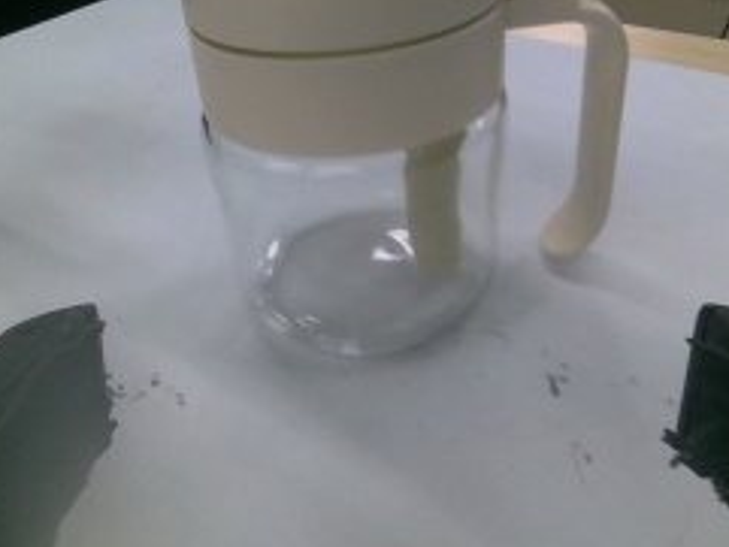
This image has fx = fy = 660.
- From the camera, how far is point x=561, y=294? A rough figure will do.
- 212 mm
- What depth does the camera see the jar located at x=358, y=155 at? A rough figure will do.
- 149 mm
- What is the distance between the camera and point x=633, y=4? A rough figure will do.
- 1380 mm
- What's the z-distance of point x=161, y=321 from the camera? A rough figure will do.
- 214 mm
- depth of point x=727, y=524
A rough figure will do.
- 149 mm
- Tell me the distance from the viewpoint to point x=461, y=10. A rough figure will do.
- 140 mm
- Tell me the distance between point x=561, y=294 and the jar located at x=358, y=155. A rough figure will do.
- 95 mm
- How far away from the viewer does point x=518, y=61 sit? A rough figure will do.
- 358 mm
